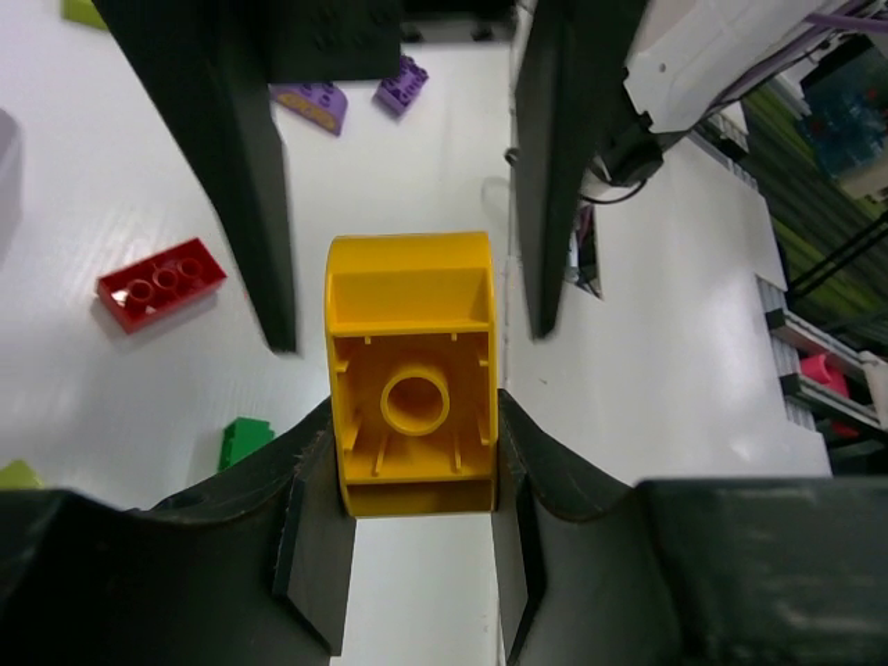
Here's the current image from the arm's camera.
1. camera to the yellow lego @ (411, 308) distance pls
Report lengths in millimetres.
Somewhere near 104mm.
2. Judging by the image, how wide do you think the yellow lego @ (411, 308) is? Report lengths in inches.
Just about 1.2in.
